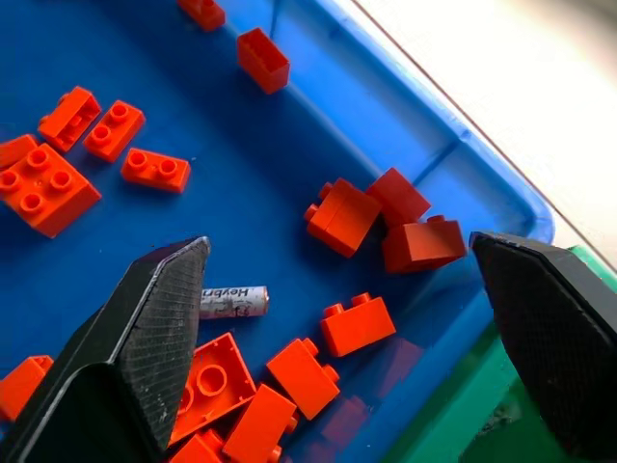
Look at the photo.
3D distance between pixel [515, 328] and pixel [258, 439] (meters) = 0.117
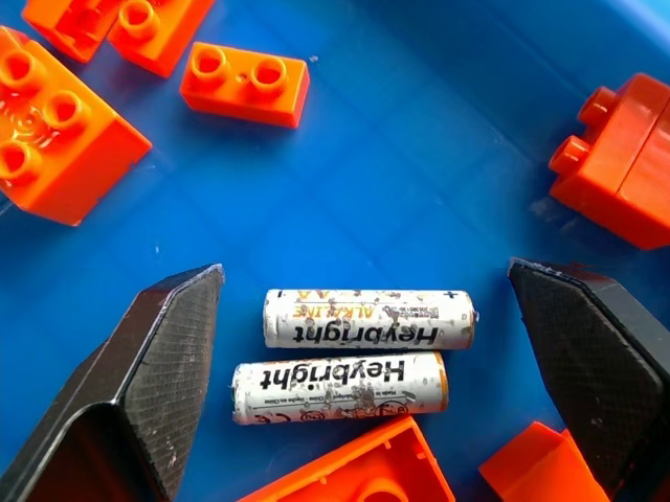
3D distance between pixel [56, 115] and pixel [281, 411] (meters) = 0.086
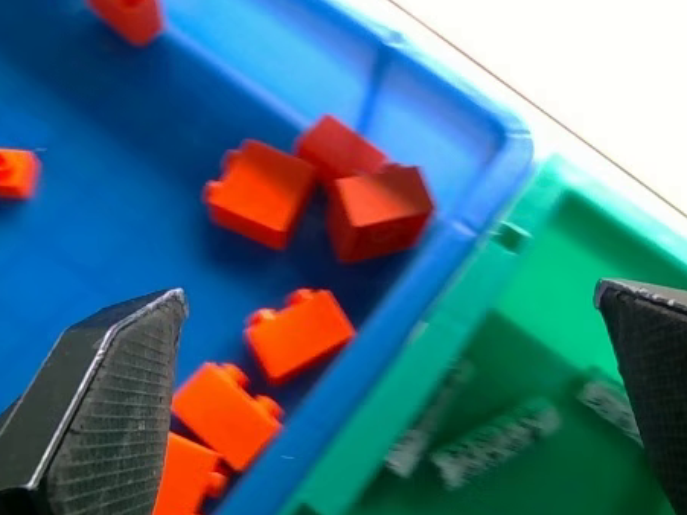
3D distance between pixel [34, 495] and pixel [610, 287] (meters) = 0.087
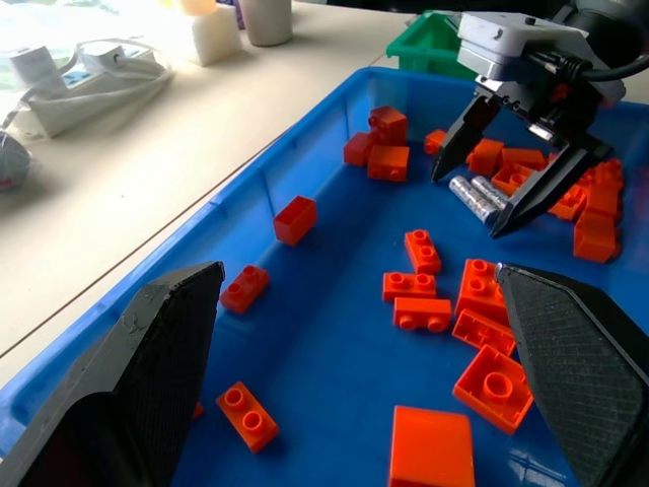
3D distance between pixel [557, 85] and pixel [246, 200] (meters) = 0.183
